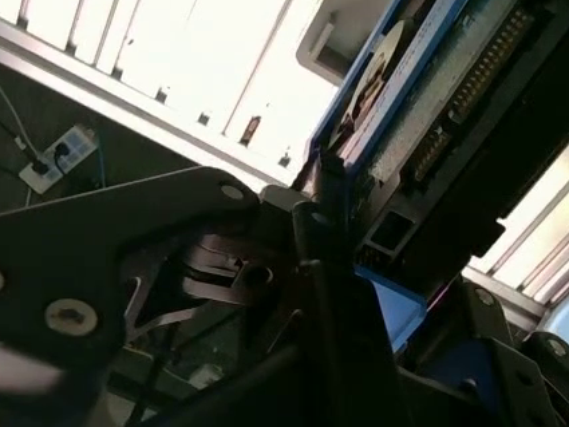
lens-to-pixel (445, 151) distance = 109 mm
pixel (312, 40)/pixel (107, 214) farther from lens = pixel (312, 40)
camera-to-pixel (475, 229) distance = 112 mm
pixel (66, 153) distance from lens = 1424 mm
